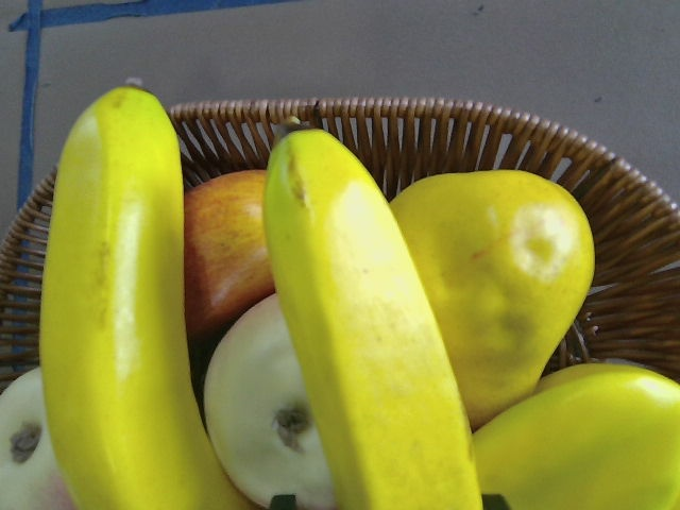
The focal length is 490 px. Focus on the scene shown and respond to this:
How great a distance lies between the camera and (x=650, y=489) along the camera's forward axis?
135mm

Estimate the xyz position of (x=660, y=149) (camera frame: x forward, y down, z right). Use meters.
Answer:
(0.201, -0.043, 0.131)

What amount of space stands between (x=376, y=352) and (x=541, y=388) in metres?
0.07

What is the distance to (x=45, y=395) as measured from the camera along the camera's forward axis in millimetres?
141

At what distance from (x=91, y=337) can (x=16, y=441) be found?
0.228ft

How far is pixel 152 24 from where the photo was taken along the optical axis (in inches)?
10.15

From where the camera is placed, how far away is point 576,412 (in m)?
0.15

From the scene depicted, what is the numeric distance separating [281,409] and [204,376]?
35 mm

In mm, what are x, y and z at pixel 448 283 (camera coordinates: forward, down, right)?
(138, 8, 30)

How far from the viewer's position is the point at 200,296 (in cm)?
17.9

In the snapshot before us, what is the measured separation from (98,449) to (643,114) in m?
0.23

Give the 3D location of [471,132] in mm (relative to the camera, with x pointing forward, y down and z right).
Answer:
(181, -45, 48)

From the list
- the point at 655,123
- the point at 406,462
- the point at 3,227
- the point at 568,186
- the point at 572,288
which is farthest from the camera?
the point at 3,227

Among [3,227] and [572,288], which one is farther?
[3,227]

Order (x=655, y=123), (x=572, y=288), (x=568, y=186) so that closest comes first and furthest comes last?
(x=572, y=288) → (x=568, y=186) → (x=655, y=123)

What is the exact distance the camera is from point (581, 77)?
0.684ft

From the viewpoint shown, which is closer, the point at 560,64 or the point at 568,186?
the point at 568,186

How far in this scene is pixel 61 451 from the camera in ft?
0.45

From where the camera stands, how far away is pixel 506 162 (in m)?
0.18

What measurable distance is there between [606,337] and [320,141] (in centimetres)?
14.0

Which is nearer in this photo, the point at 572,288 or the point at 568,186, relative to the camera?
the point at 572,288

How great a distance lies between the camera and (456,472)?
0.12 metres

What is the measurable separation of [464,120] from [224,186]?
0.303 ft
